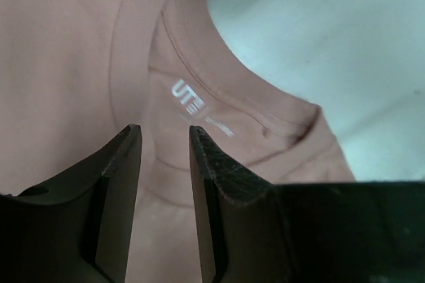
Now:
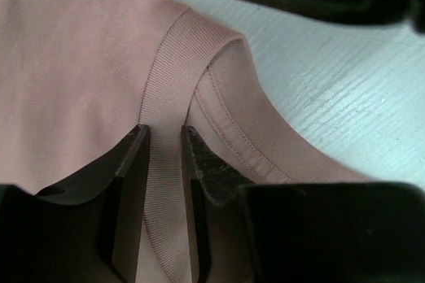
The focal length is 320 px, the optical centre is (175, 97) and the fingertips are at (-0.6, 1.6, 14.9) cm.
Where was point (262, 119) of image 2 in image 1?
[208, 38]
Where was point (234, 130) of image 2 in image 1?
[188, 47]
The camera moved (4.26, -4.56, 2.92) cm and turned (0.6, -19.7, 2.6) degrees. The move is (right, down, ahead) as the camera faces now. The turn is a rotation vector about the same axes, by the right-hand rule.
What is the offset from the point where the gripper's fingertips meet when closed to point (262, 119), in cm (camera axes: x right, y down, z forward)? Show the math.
Match in image 1: (208, 38)
Lens distortion: small
Corrected for the turn = (208, 38) rotated by (-0.6, 19.7, -2.6) degrees = (325, 31)
Shift in y = 31 - 119 = -88 px
Pixels from centre = 31 - 97 = -66 px
Depth = (focal length * move down - pixels from centre * move ahead) / shift = (320 * (-4.56) - (-66) * 2.92) / (-88) = (-1459.2 - (-192.72)) / (-88) = -1266.48 / (-88) = 14.4 cm
Right of the camera = (x - centre x) * depth / focal length = (262 - 175) * 14.4 / 320 = 3.9 cm
Down from the camera = (y - centre y) * depth / focal length = (119 - 97) * 14.4 / 320 = 1.0 cm
Offset = (right, down, depth) - fingertips = (3.9, 1.0, 14.4) - (-0.6, 1.6, 14.9) = (4.5, -0.6, -0.5) cm
Between the fingers? maybe
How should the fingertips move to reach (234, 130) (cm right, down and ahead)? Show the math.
Match in image 1: (188, 47)
Lens distortion: small
Corrected for the turn = (188, 47) rotated by (-0.6, 19.7, -2.6) degrees = (302, 44)
Shift in y = 44 - 130 = -86 px
Pixels from centre = 44 - 97 = -53 px
Depth = (focal length * move down - pixels from centre * move ahead) / shift = (320 * (-4.56) - (-53) * 2.92) / (-86) = (-1459.2 - (-154.76)) / (-86) = -1304.44 / (-86) = 15.2 cm
Right of the camera = (x - centre x) * depth / focal length = (234 - 175) * 15.2 / 320 = 2.8 cm
Down from the camera = (y - centre y) * depth / focal length = (130 - 97) * 15.2 / 320 = 1.6 cm
Offset = (right, down, depth) - fingertips = (2.8, 1.6, 15.2) - (-0.6, 1.6, 14.9) = (3.4, 0.0, 0.3) cm
Between the fingers? maybe
